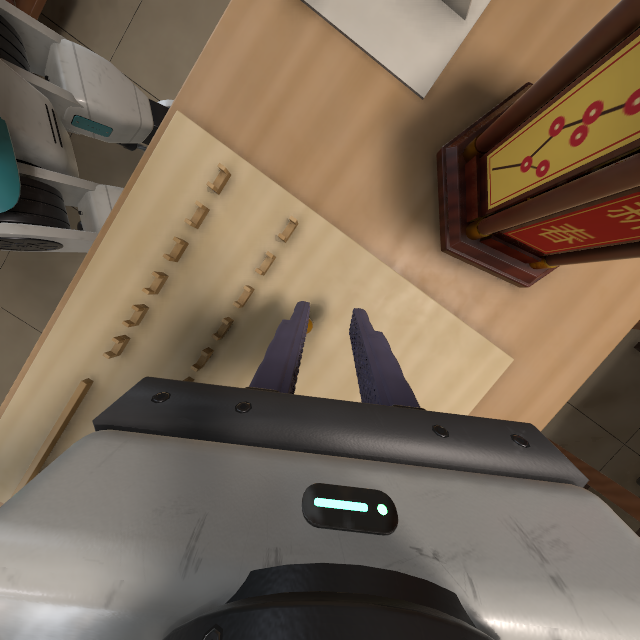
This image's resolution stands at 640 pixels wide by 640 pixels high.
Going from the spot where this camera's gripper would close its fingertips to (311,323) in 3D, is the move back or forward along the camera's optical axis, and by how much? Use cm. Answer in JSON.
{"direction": "forward", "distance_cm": 6.3}

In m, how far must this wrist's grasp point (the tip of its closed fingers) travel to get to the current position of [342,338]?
0.085

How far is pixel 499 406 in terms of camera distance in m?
0.309

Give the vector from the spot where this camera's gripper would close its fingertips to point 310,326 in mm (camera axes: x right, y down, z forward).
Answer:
(-19, 9, 59)

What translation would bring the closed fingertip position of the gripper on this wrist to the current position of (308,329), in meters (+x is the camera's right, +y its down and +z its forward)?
(-0.022, 0.013, 0.059)

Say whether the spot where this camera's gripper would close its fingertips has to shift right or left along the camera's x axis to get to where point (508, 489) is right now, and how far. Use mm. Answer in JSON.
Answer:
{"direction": "right", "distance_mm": 35}

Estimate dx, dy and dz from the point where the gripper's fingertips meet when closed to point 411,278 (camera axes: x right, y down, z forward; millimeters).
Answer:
(102, -48, 80)

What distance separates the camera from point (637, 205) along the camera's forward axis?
0.142 m

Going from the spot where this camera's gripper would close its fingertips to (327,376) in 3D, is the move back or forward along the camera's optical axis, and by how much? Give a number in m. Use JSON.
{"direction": "forward", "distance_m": 0.085}

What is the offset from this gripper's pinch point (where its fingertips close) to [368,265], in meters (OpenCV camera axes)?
(0.048, -0.061, 0.068)

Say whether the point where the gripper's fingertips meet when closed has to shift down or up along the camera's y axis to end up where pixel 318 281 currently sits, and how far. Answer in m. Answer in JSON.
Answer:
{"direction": "up", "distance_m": 0.043}

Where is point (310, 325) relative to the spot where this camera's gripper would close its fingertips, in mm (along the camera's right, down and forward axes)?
(-19, 8, 60)

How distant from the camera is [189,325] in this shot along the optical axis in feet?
0.935

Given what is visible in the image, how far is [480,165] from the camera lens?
0.235m

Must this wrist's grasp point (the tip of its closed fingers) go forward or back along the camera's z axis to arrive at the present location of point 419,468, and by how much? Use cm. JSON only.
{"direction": "back", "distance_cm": 15.0}

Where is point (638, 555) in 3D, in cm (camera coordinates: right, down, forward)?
(6.2, 4.6, 4.6)

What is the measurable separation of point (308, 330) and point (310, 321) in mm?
11

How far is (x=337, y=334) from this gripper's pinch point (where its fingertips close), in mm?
82
